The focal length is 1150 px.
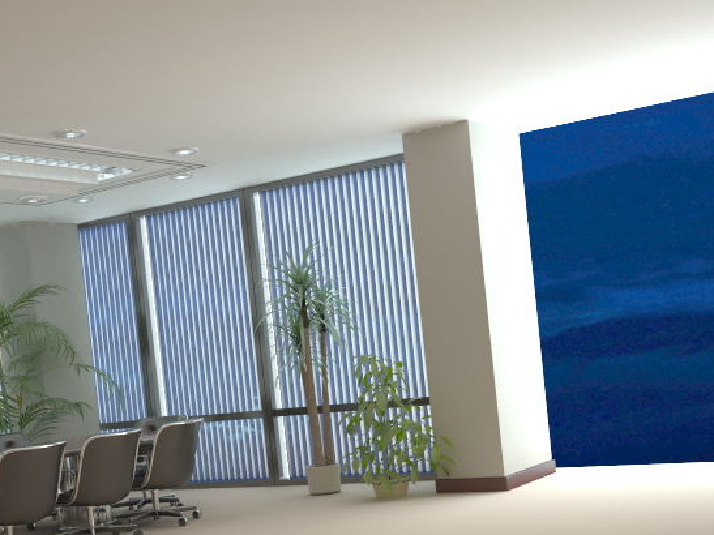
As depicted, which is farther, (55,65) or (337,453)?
(337,453)

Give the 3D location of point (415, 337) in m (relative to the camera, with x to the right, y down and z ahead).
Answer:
(0.55, 0.66, 10.87)

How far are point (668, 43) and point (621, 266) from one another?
28.0m

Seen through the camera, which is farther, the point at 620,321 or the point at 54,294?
the point at 620,321

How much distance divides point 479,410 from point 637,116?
27497mm

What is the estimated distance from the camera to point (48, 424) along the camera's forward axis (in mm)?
11940

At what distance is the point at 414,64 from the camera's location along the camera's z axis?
760 centimetres

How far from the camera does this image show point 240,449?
1192 cm

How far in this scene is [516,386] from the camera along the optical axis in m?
9.86

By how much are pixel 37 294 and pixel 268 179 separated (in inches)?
112

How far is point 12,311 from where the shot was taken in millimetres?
11404

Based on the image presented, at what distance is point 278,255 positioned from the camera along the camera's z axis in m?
11.7

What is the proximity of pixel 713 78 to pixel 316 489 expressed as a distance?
15.5 ft

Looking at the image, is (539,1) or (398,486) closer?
(539,1)

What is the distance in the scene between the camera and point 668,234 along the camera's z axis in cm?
3511

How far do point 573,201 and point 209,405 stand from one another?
82.3 ft

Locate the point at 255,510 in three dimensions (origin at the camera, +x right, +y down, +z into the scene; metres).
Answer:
(-0.87, 2.08, 9.68)

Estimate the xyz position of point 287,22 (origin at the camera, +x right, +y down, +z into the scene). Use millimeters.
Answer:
(-378, -1299, 6330)

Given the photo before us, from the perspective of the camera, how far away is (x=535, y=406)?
10192mm

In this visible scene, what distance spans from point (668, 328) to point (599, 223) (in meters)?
3.70

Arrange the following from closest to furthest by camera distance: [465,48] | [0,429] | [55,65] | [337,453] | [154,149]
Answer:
[55,65] → [465,48] → [154,149] → [337,453] → [0,429]

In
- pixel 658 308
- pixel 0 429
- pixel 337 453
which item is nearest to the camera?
pixel 337 453

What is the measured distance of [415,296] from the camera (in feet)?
36.0
